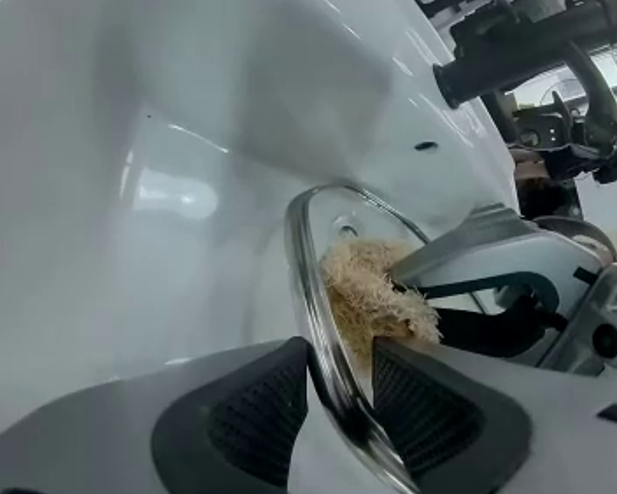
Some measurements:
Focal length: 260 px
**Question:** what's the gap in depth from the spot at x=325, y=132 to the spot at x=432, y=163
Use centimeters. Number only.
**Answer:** 4.8

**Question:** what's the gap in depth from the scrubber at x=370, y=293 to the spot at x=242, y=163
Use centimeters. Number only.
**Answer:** 7.3

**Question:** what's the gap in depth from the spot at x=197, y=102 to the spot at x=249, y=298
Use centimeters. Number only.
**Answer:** 4.0

